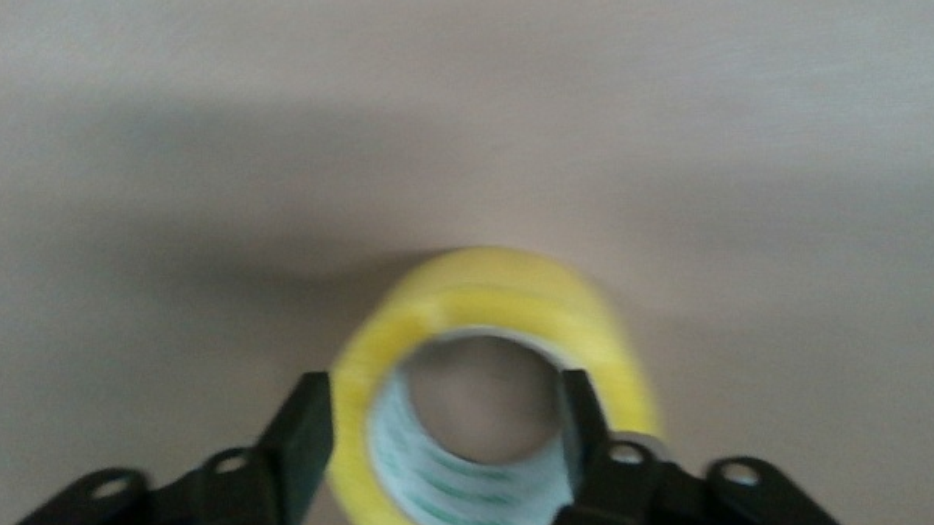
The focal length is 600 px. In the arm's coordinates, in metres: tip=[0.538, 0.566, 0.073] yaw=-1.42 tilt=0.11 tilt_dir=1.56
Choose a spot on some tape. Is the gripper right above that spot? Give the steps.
Tape: pixel (408, 493)
Spot straight below the gripper: (479, 303)
Gap right in the picture: about -0.022 m
Gap up in the picture: about -0.056 m
Picture right, in the arm's axes = (cos(yaw), sin(yaw)) = (cos(-1.42), sin(-1.42)) = (0.150, -0.989)
Picture up, in the arm's axes = (-sin(yaw), cos(yaw)) = (0.989, 0.150)
Move = gap right * picture right + gap up * picture up = -0.022 * (0.150, -0.989) + (-0.056) * (0.989, 0.150) = (-0.059, 0.013) m
Goal = tip + move = (0.538, 0.566) + (-0.059, 0.013) = (0.479, 0.579) m
Distance to move = sqrt((-0.059)^2 + 0.013^2) = 0.060 m
Lined up (within 0.02 m)? 0.060 >= 0.02, so no
